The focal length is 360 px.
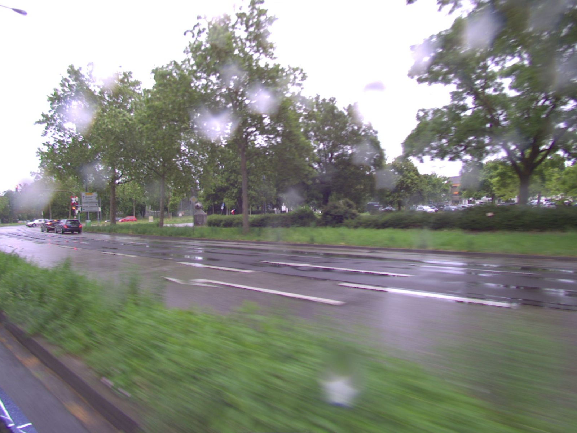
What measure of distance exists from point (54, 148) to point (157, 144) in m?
20.9

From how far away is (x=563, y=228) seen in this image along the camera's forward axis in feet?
62.2

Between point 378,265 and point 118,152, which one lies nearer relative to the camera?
point 378,265

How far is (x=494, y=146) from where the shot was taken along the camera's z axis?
28964 millimetres

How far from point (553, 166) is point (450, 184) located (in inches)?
2026

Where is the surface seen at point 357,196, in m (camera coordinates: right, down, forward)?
(6.76, -1.94, 35.28)

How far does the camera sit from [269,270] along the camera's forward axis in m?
9.46

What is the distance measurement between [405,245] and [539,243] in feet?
14.9

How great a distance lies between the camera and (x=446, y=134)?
70.4 ft

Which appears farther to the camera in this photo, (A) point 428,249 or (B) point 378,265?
(A) point 428,249

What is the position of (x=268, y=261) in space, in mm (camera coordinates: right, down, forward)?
(-646, 1407, 11725)

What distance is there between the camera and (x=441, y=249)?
13.7 metres

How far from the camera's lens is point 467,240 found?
14.3 m

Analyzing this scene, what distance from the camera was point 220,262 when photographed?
1153 centimetres

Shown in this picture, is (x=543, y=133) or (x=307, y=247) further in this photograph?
(x=543, y=133)

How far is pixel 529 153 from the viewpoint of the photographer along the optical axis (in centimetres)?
2585

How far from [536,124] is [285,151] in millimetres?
14946

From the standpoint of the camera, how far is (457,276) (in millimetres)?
8228

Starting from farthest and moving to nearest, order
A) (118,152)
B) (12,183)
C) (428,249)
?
1. (12,183)
2. (118,152)
3. (428,249)

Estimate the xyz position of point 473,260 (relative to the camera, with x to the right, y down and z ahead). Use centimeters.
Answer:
(648, 150, 1277)

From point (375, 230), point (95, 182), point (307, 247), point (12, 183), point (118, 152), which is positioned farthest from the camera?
point (12, 183)

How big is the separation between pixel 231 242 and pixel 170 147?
720 cm

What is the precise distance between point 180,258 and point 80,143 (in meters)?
34.5
